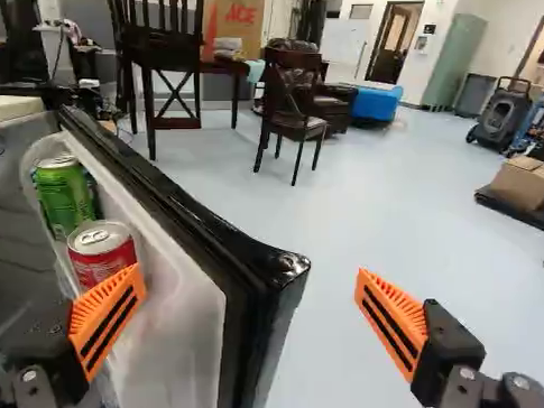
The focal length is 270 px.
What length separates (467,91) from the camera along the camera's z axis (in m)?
6.53

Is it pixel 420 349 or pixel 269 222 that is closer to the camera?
pixel 420 349

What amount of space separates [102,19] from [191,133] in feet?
4.92

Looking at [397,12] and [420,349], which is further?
[397,12]

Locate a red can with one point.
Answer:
[102, 246]

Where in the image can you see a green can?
(65,198)

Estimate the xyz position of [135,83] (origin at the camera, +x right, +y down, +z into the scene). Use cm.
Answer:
(-135.0, -119.0, 259.1)

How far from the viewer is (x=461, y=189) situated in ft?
8.45

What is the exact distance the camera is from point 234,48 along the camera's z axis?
2.20 metres

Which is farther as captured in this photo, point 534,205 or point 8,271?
point 534,205

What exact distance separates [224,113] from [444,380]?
4.05 metres

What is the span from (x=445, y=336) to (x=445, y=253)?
1.81 m

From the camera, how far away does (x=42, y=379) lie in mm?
89

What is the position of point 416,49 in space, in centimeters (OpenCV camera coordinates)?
(319.3, -340.8, 622.0)

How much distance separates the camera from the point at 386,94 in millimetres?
3903

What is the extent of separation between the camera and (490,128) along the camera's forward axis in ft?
13.16

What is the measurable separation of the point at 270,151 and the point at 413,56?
18.161 feet

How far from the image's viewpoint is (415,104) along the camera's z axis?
6512 millimetres

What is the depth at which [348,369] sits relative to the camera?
0.92 m
